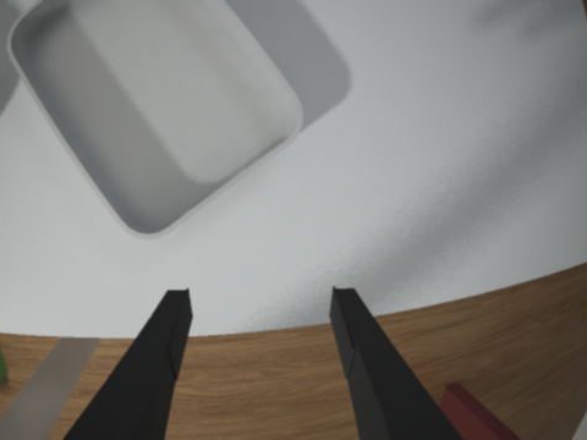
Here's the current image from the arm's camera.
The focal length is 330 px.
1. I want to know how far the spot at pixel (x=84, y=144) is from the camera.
234 millimeters
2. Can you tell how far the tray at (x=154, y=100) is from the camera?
243 millimeters
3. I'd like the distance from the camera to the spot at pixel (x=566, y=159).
383 millimeters
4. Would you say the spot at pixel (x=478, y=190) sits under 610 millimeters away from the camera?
Yes
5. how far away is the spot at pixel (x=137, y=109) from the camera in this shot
241 millimeters
